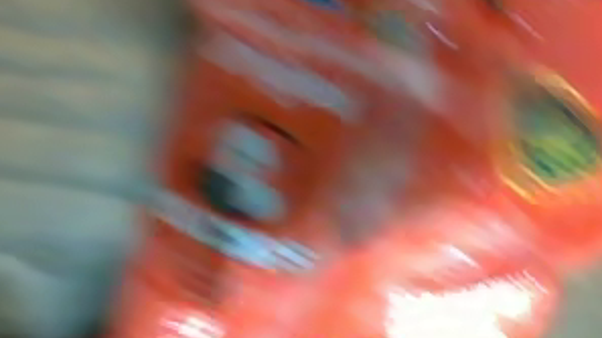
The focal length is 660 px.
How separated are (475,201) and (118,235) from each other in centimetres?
8.1

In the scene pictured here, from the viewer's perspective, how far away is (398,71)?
5.30 inches

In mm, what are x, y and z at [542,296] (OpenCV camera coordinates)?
(55, 29, 150)

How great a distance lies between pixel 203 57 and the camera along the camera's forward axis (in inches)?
5.48

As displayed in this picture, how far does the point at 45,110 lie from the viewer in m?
0.145

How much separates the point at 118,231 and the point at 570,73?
0.343ft

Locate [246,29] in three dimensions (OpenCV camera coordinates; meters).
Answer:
(-0.011, -0.029, 0.136)

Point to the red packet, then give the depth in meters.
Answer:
[398,160], 0.137 meters

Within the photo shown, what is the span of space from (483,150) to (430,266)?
2.7 cm

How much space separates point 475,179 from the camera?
0.452 feet

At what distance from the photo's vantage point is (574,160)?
139mm

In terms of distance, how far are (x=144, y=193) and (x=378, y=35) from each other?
2.48 inches

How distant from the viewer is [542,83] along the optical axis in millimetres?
135

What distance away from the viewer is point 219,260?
0.143 metres

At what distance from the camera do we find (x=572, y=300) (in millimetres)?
161
